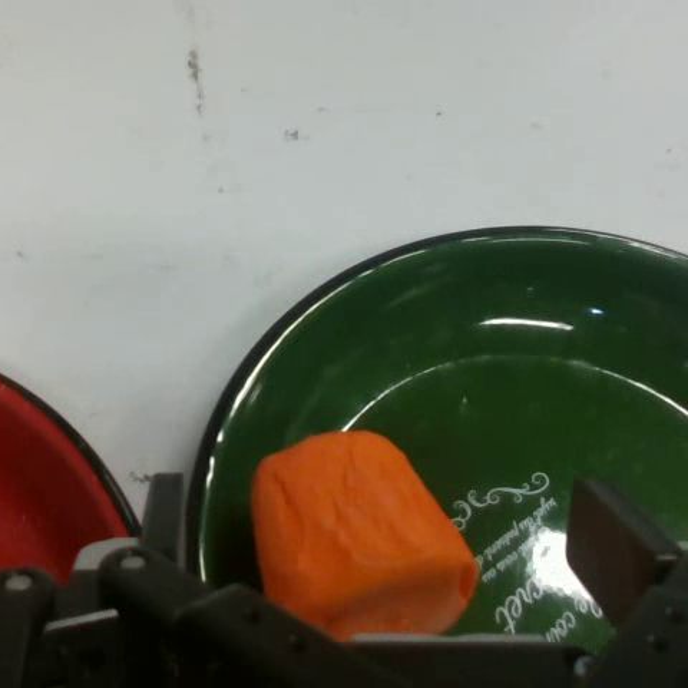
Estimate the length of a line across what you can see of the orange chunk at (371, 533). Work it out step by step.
Real size ~ 5.4 cm
Edges: (255, 541), (458, 528)
Size in pixels = sqrt((458 - 255)**2 + (541 - 528)**2) = 203 px
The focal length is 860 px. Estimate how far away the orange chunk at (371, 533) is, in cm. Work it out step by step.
Distance from the camera = focal length * real size / size in pixels = 860 * 5.4 / 203 = 22.9 cm
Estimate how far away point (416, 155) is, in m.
0.350
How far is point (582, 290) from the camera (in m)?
0.295
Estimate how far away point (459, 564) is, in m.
0.220
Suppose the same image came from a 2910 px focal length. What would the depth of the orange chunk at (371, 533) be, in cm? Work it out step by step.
Distance from the camera = focal length * real size / size in pixels = 2910 * 5.4 / 203 = 77.4 cm
